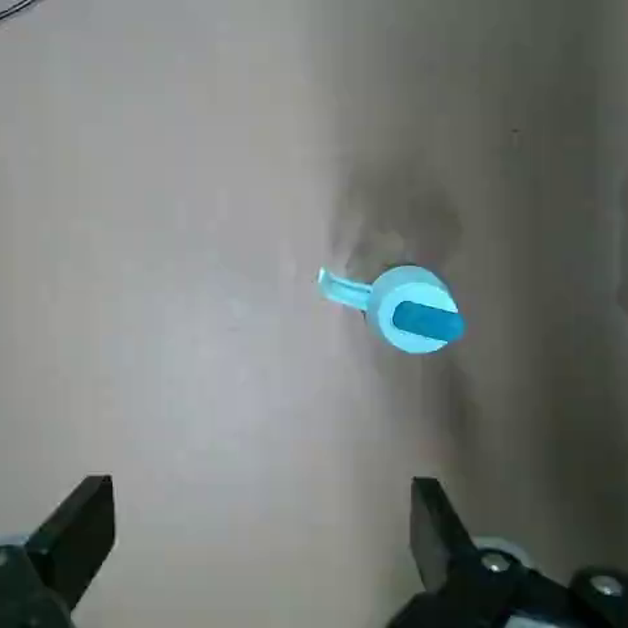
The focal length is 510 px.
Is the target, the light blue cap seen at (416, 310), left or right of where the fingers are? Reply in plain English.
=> Confirmed: right.
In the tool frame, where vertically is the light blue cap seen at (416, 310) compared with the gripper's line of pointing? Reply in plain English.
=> It's 3.1 centimetres up.
